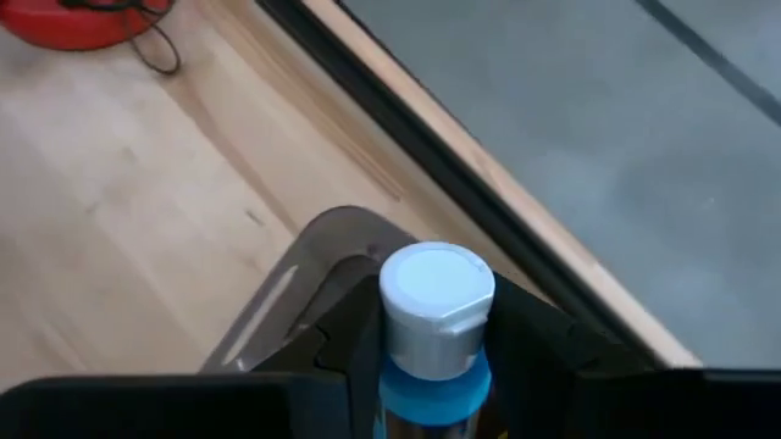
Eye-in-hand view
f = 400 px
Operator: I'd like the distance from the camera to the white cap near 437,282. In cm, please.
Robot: 9.2cm.
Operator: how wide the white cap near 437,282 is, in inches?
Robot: 0.9in.
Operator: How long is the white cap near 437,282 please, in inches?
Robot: 1.3in.
